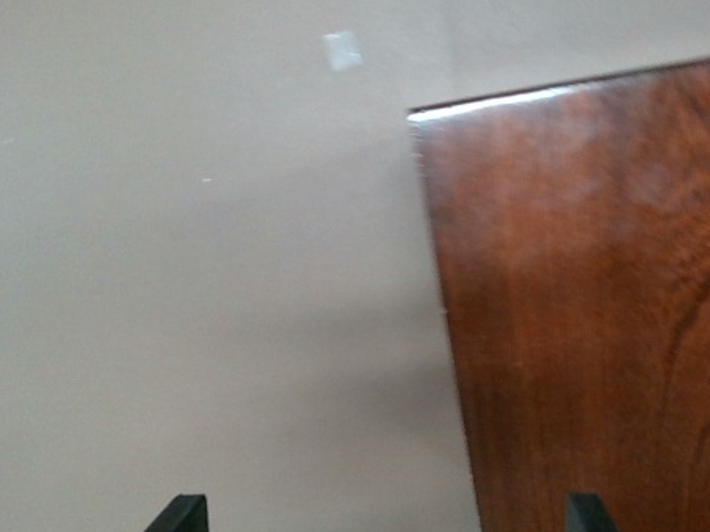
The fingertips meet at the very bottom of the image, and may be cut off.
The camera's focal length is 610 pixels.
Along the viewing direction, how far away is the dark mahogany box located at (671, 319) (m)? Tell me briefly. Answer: Estimated at 0.345 metres.
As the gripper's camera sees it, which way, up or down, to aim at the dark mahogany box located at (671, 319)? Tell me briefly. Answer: Up, in its own frame.
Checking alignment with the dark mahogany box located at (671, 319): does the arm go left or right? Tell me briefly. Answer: It's right for the dark mahogany box located at (671, 319).
